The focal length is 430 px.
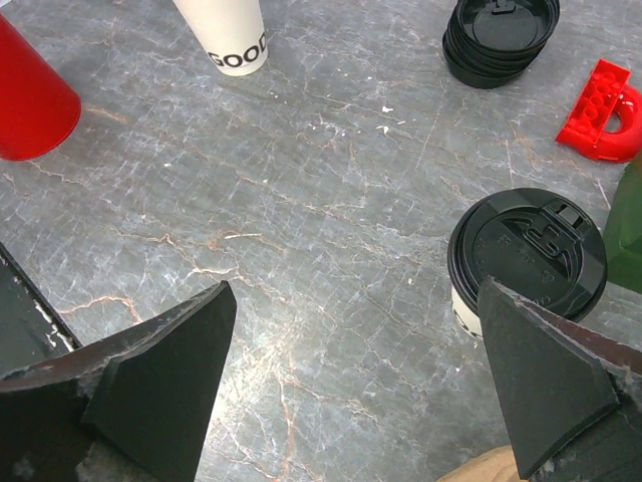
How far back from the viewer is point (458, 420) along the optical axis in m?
0.31

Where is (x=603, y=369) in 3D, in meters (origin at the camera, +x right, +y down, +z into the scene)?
(0.050, 0.023, 0.071)

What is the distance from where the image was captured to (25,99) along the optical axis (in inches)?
17.27

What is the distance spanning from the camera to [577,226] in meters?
0.23

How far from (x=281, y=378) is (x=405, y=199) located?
0.618 feet

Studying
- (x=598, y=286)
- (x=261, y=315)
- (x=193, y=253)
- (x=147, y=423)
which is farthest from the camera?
(x=193, y=253)

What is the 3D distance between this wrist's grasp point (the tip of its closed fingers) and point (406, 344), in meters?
0.21

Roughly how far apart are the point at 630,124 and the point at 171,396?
1.458 ft

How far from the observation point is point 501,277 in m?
0.23

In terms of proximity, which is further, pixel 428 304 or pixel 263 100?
pixel 263 100

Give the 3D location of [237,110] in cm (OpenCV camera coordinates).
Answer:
(-8.6, -13.7, 46.5)

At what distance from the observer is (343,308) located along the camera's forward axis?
1.183 feet

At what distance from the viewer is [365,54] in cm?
47.1

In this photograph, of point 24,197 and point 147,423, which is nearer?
point 147,423

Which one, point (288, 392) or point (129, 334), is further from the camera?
point (288, 392)

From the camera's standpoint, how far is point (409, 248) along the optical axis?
373 mm

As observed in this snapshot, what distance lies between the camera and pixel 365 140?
1.396 feet

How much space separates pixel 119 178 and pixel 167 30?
205 millimetres

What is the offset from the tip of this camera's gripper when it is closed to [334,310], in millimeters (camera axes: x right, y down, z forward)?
(0, 41, 212)

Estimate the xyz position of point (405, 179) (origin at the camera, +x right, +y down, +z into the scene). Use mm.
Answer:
(80, -58, 401)

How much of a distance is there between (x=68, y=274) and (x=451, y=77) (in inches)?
16.46

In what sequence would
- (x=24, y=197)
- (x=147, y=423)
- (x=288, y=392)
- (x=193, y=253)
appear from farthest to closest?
(x=24, y=197) → (x=193, y=253) → (x=288, y=392) → (x=147, y=423)

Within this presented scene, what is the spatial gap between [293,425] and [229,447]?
5.1 centimetres

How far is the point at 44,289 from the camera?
1.356 feet

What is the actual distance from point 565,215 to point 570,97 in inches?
9.41

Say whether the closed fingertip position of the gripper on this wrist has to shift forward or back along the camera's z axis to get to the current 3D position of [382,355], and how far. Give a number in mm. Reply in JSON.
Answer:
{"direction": "forward", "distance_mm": 191}

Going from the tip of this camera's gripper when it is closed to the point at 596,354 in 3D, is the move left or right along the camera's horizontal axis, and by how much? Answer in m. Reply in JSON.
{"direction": "right", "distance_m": 0.041}
